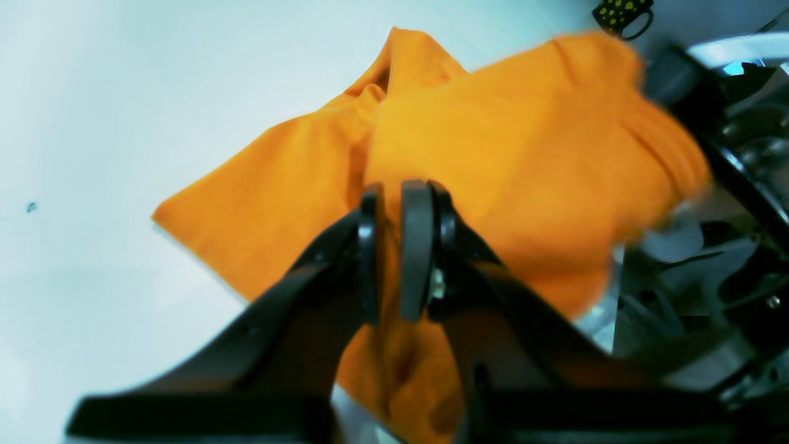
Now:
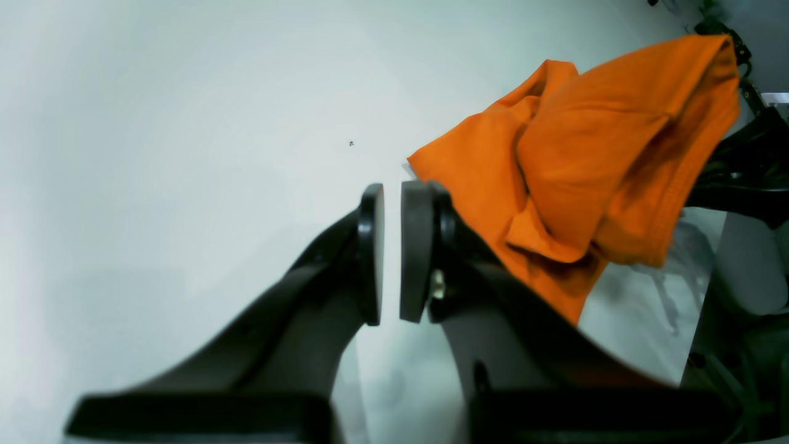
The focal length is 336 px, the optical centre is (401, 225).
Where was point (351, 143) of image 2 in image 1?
[32, 206]
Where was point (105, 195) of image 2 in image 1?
out of view
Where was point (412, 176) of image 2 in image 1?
[181, 240]
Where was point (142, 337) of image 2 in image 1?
out of view
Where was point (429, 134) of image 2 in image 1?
[222, 157]
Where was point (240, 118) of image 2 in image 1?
out of view
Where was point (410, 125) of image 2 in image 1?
[181, 148]
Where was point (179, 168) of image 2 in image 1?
out of view
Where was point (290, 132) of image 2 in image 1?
out of view
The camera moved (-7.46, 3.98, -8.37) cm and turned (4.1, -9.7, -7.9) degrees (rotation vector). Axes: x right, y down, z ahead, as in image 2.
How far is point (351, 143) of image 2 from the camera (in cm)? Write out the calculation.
Same point in image 1: (32, 206)
Lens distortion: too large to triangulate
Depth by eye ≈ 22.2 cm
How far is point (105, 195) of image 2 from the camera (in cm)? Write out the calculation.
Same point in image 1: out of view, so can't triangulate
Depth by eye ≈ 15.5 cm
